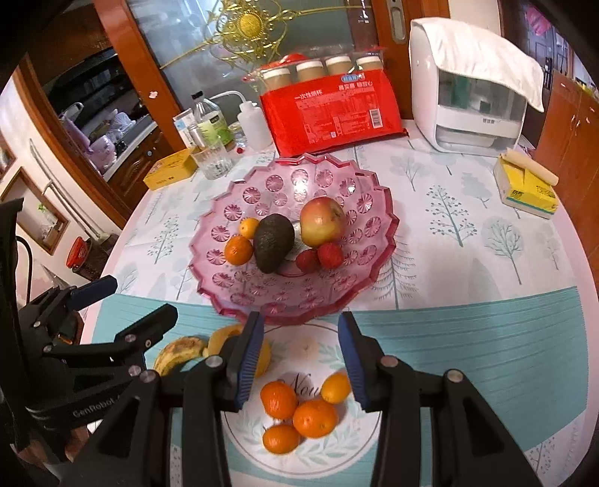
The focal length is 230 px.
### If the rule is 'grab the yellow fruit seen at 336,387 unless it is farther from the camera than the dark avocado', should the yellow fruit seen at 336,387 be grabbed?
yes

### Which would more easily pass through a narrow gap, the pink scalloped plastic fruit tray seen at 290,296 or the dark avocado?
the dark avocado

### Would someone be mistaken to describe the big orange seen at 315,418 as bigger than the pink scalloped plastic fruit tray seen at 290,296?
yes

